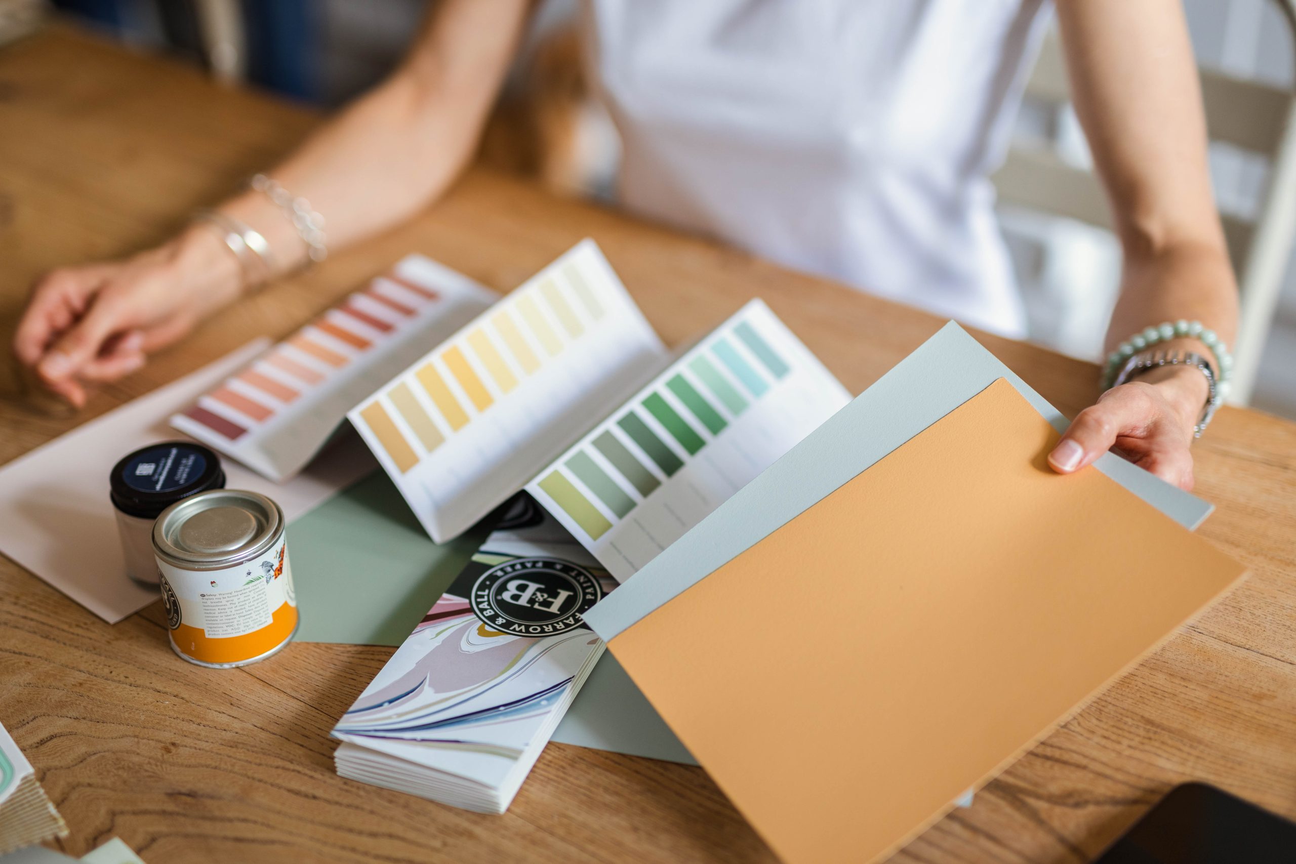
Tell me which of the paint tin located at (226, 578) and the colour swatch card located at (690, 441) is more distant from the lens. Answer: colour swatch card
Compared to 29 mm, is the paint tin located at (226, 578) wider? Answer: yep
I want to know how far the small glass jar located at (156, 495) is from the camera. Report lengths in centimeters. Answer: 57.3
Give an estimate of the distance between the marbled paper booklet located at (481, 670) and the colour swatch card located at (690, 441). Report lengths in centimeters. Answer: 16.1
